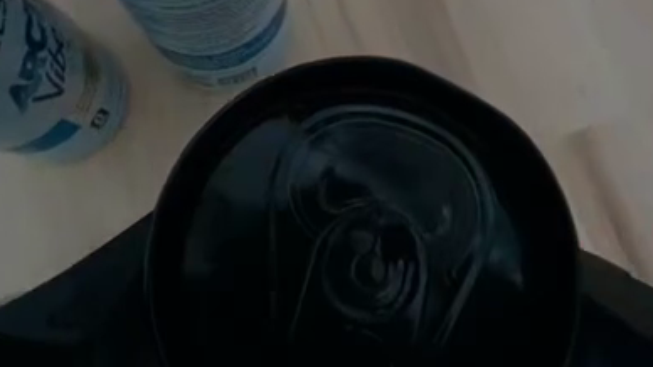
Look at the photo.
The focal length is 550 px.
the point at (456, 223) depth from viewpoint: 8 centimeters
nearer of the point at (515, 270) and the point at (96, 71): the point at (515, 270)
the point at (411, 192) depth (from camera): 8 centimeters
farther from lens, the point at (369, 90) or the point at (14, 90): the point at (14, 90)
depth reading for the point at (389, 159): 8 centimeters
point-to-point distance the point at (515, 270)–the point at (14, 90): 14 centimeters
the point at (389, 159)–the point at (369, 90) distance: 1 centimeter
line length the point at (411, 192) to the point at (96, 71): 16 centimeters
